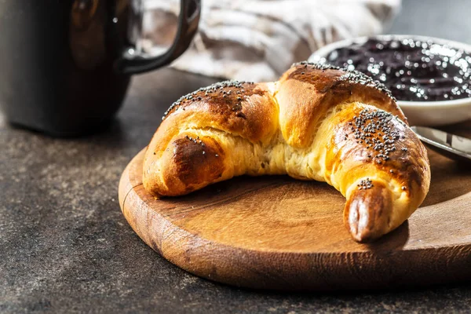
The croissant seen at (298,142) — real length? A rough figure will do. Answer: 13 centimetres
From this vantage point, how far off is the croissant seen at (298,142)? A rough figure will do. Answer: 45 centimetres
